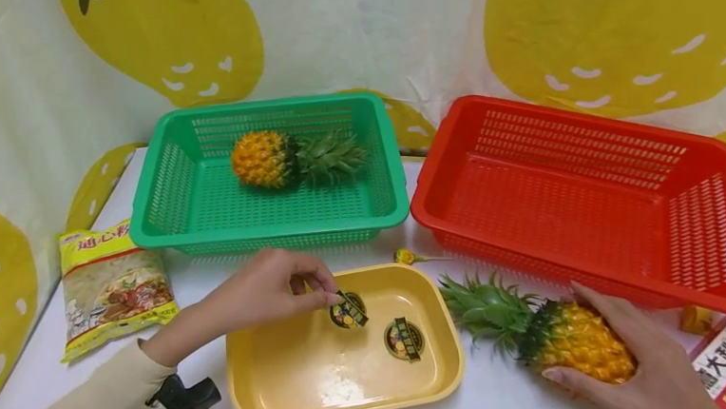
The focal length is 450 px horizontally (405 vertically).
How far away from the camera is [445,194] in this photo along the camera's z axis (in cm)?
64.6

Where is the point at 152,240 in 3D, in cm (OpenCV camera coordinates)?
(-26.3, 5.0, 53.6)

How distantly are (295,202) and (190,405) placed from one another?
13.42 inches

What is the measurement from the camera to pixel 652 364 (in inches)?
16.98

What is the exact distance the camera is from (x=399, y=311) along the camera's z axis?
565mm

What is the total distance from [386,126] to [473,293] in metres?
0.266

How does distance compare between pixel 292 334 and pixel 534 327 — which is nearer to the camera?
pixel 534 327

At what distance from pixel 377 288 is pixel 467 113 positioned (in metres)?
0.307

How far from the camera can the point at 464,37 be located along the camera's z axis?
566 millimetres

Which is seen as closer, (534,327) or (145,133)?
(534,327)

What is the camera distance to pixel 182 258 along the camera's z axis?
61.2cm

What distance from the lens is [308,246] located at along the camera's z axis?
61.1 centimetres

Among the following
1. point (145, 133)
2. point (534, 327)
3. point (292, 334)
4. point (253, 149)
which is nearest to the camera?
point (534, 327)

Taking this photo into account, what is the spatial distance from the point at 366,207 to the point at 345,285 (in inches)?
5.92

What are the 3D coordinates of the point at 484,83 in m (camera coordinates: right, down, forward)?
(0.174, -0.194, 0.654)

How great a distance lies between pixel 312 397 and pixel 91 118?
1.753 feet

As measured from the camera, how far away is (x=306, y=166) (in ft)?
2.067

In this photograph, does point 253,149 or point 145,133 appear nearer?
point 253,149

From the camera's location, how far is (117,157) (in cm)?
71.9

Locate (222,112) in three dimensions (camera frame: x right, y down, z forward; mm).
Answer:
(-220, -160, 672)

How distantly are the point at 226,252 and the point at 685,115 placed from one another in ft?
2.073

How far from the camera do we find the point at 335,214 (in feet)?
2.171

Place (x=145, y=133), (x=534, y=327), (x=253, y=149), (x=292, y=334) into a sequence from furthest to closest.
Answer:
1. (x=145, y=133)
2. (x=253, y=149)
3. (x=292, y=334)
4. (x=534, y=327)
